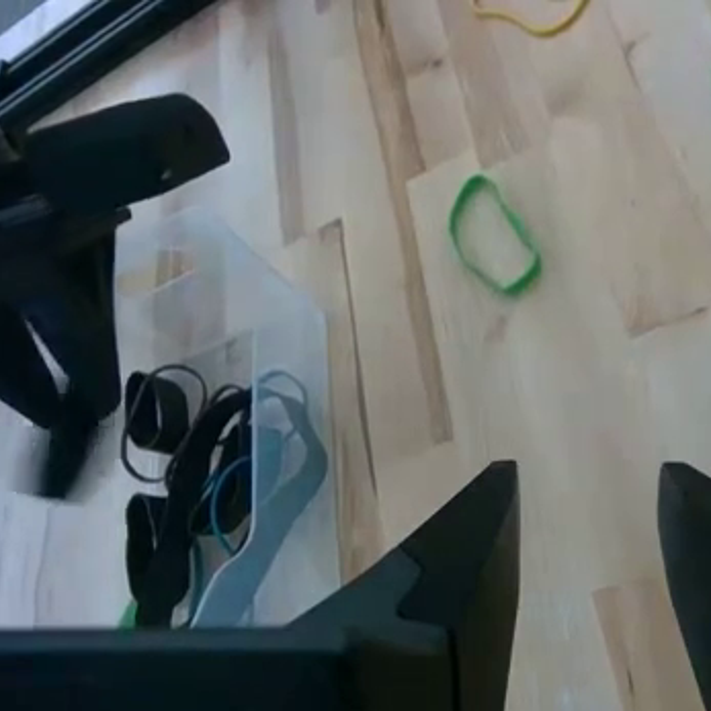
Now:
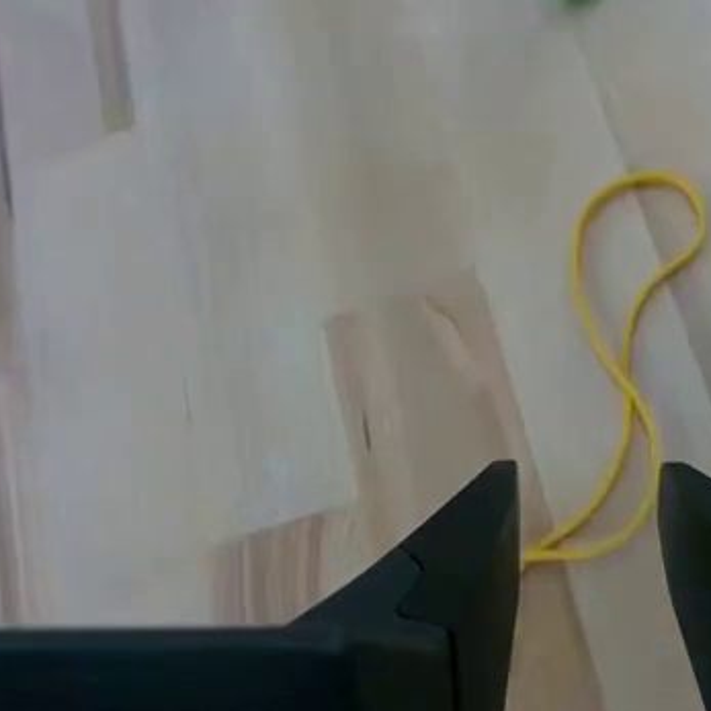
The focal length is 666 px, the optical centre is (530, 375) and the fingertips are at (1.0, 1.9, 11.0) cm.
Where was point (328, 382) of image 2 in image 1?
[599, 638]
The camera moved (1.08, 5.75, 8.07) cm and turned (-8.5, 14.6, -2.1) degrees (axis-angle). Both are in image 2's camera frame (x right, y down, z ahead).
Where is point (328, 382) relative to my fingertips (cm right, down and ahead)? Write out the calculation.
Match in image 1: (599, 638)
Lens distortion: small
With the camera's turn undone = (599, 638) rotated by (8.5, -14.6, 2.1) degrees = (421, 530)
Shift in y = 530 - 382 = 148 px
Pixels from centre = 530 - 375 = 155 px
Depth = (focal length * move down - pixels from centre * move ahead) / shift = (666 * 5.75 - 155 * 8.07) / 148 = (3829.5 - 1250.85) / 148 = 2578.65 / 148 = 17.4 cm
Right of the camera = (x - centre x) * depth / focal length = (328 - 530) * 17.4 / 666 = -5.3 cm
Down from the camera = (y - centre y) * depth / focal length = (382 - 375) * 17.4 / 666 = 0.2 cm
Offset = (right, down, depth) - fingertips = (-5.3, 0.2, 17.4) - (1.0, 1.9, 11.0) = (-6.3, -1.7, 6.4) cm
Between the fingers? no
